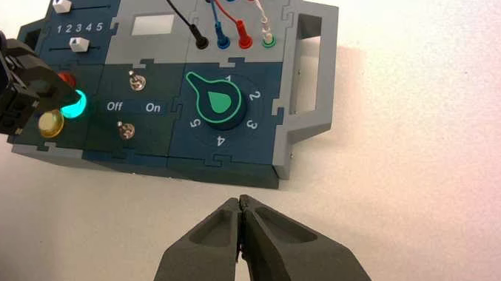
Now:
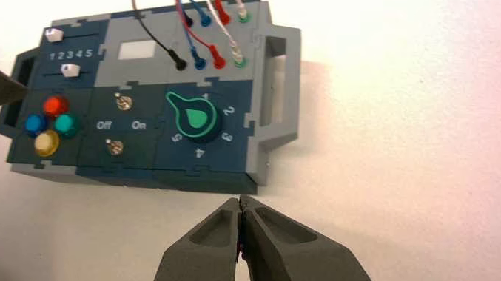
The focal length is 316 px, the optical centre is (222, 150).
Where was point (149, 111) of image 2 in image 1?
[165, 92]
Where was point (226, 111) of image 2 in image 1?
[251, 95]
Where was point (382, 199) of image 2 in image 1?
[417, 200]
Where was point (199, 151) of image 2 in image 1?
[220, 139]
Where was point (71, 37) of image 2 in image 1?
[80, 8]
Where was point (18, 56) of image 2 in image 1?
[22, 28]
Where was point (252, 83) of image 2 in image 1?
[282, 65]
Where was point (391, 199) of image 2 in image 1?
[427, 200]
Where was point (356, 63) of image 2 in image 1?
[392, 50]
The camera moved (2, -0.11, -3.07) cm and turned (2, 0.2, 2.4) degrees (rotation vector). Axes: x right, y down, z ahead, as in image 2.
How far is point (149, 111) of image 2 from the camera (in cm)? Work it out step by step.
In image 1: (165, 92)
Lens distortion: small
Without the rotation = (165, 92) rotated by (-2, -0.2, -2.4) degrees = (162, 106)
Shift in x = 162 - 149 = 13 px
Pixels from centre = 162 - 222 = -60 px
Depth = (focal length × move right - pixels from centre × move ahead) / shift = (316 × 2 - (-60) × (-3.07)) / 13 = (632 - 184.2) / 13 = 447.8 / 13 = 34.4 cm
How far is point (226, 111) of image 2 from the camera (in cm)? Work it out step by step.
In image 1: (251, 95)
Lens distortion: small
Without the rotation = (251, 95) rotated by (-2, -0.2, -2.4) degrees = (248, 105)
Shift in x = 248 - 226 = 22 px
Pixels from centre = 248 - 222 = 26 px
Depth = (focal length × move right - pixels from centre × move ahead) / shift = (316 × 2 - 26 × (-3.07)) / 22 = (632 - (-79.82)) / 22 = 711.82 / 22 = 32.4 cm
